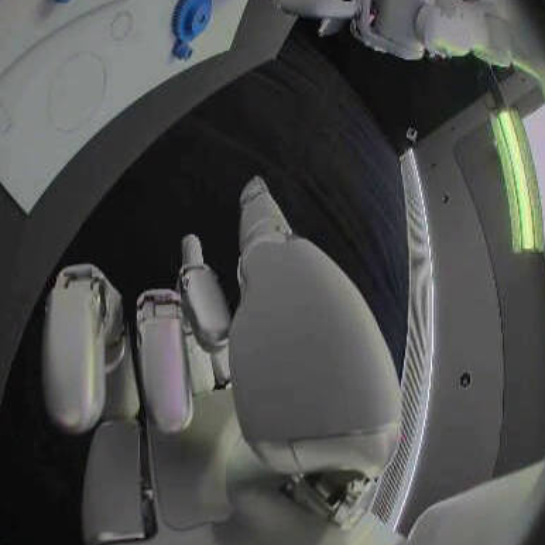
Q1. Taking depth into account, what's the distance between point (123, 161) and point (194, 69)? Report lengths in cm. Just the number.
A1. 16.6

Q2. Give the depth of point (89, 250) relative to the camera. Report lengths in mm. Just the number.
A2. 193

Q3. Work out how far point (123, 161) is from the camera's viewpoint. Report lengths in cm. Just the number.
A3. 20.8

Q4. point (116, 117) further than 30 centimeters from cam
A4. Nope

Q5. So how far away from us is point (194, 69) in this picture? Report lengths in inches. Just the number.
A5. 8.8

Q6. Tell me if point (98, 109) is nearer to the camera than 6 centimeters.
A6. Nope

